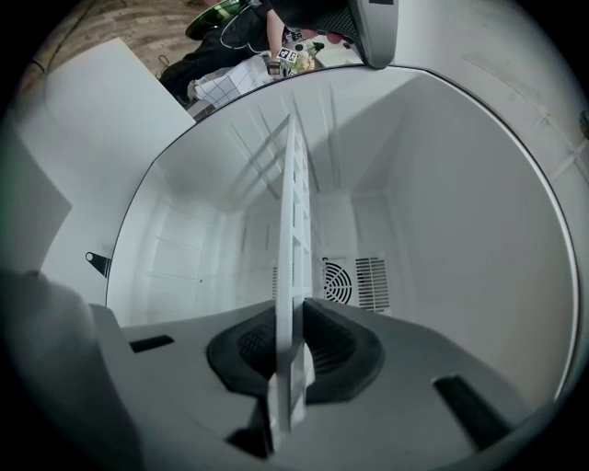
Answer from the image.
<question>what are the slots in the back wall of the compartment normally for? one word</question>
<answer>Ventilation</answer>
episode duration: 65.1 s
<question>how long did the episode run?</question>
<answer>65.1 s</answer>
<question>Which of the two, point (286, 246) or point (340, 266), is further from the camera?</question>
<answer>point (340, 266)</answer>
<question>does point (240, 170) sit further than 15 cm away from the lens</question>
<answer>Yes</answer>
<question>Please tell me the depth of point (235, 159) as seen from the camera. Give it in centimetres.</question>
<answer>18.0</answer>
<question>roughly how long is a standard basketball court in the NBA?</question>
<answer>An NBA court is 94 feet long, about 28.7 m.</answer>
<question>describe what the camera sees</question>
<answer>A wrist camera looks into an open white plastic compartment with a slotted white panel held in the gripper and vents at the back, while part of a person and some clutter show at the top.</answer>
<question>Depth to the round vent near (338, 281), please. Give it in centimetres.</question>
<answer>21.4</answer>
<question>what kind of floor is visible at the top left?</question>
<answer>It looks like a brown wood-style floor.</answer>
